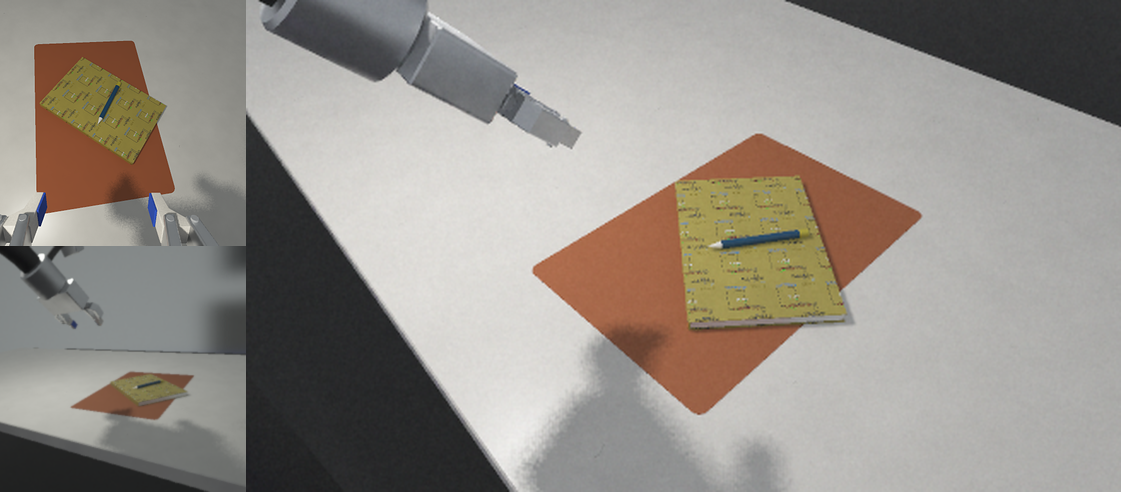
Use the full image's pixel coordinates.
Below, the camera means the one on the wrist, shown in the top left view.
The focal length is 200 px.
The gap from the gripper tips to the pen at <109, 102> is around 11.1 inches.
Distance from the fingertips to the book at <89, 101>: 11.4 inches.
